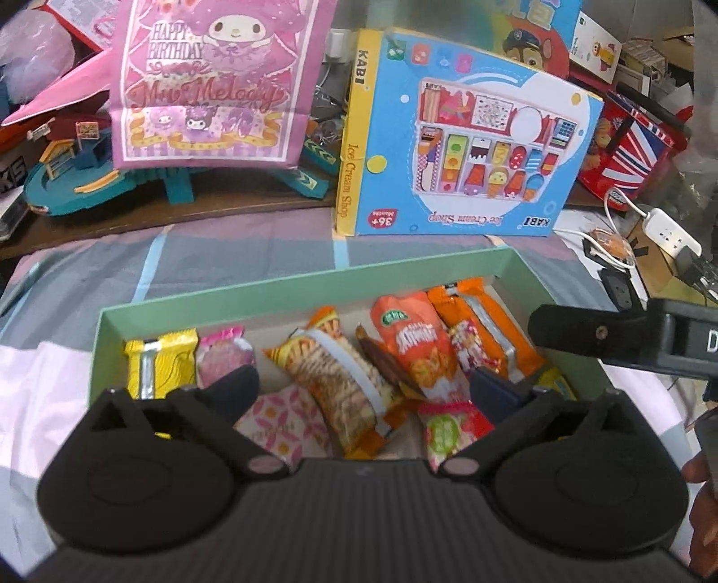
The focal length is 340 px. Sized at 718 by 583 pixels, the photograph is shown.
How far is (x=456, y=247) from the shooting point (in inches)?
15.82

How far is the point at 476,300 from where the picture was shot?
0.982 ft

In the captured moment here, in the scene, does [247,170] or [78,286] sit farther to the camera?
[247,170]

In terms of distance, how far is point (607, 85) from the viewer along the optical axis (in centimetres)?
58.1

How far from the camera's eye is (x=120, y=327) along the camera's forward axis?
0.22 meters

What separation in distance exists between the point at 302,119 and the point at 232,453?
30.3 centimetres

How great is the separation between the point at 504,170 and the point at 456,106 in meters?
0.11

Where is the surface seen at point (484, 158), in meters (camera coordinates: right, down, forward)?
(0.141, -0.148, 0.345)

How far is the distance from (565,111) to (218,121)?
0.39m

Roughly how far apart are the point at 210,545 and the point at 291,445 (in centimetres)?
17.7

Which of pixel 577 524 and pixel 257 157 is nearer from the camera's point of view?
pixel 577 524

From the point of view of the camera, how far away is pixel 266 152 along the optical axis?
1.025 ft

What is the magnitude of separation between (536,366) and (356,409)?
0.17 m

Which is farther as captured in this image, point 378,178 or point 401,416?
point 378,178

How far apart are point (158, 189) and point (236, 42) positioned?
252mm

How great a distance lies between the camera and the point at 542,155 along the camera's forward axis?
13.88 inches

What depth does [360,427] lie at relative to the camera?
0.20 meters

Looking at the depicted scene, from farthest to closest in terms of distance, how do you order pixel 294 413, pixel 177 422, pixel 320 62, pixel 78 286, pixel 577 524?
pixel 78 286, pixel 320 62, pixel 294 413, pixel 177 422, pixel 577 524

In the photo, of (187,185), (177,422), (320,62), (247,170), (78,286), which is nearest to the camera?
(177,422)

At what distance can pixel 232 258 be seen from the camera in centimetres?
33.1

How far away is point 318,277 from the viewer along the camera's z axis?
0.26 m

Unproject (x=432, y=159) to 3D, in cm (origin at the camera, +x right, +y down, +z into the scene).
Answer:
(7.6, -13.8, 33.5)

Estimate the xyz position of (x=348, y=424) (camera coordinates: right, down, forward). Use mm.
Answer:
(-9, 88, 200)
